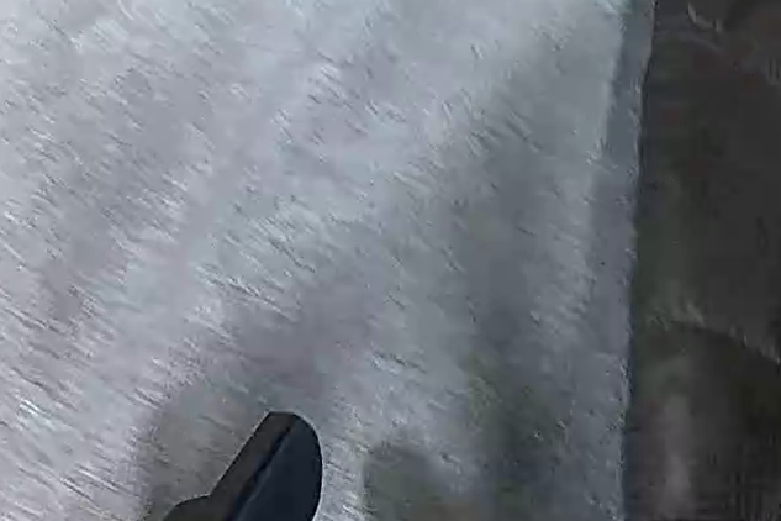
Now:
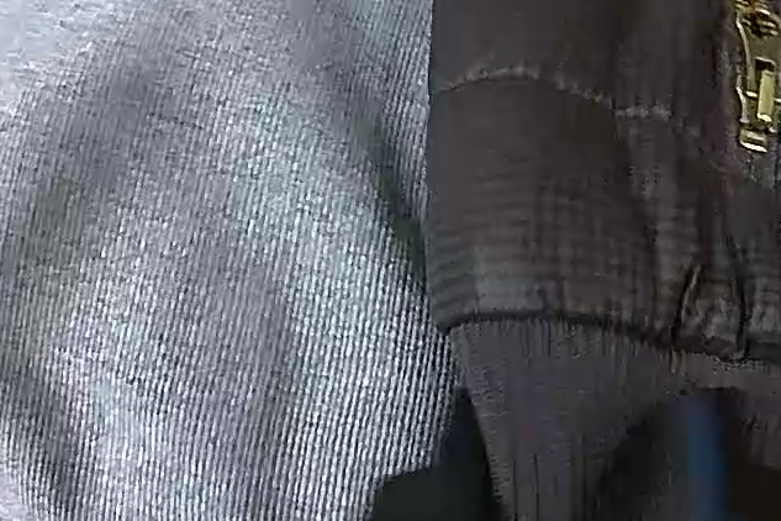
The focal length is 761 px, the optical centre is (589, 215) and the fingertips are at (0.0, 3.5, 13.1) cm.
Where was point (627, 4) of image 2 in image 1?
out of view
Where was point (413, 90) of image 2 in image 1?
[607, 347]
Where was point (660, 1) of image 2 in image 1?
out of view
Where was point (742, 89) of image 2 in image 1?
out of view
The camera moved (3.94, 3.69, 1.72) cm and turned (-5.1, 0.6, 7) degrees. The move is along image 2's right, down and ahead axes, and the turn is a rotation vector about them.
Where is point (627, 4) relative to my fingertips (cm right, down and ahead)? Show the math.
Match in image 1: out of view, so can't triangulate
Depth ≈ 13.7 cm
Right of the camera = (x - centre x) × depth / focal length = (627 - 589) × 13.7 / 761 = 0.7 cm
Down from the camera = (y - centre y) × depth / focal length = (4 - 215) × 13.7 / 761 = -3.8 cm
From the fingertips = (right, down, depth) - fingertips = (0.7, -3.8, 13.7) - (0.0, 3.5, 13.1) = (0.7, -7.3, 0.6) cm
Between the fingers? no
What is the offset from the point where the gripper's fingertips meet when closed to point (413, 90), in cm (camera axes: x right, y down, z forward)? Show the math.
Match in image 1: (607, 347)
Lens distortion: small
Without the rotation = (607, 347) rotated by (5.1, -0.6, -7) degrees = (611, 276)
Disparity in x = 611 - 413 = 198 px
Pixels from centre = 611 - 589 = 22 px
Depth = (focal length × move right - pixels from centre × move ahead) / disparity = (761 × 3.94 - 22 × 1.72) / 198 = (2998.34 - 37.84) / 198 = 2960.5 / 198 = 15.0 cm
Right of the camera = (x - centre x) × depth / focal length = (413 - 589) × 15.0 / 761 = -3.5 cm
Down from the camera = (y - centre y) × depth / focal length = (90 - 215) × 15.0 / 761 = -2.5 cm
From the fingertips = (right, down, depth) - fingertips = (-3.5, -2.5, 15.0) - (0.0, 3.5, 13.1) = (-3.5, -6.0, 1.9) cm
Between the fingers? no
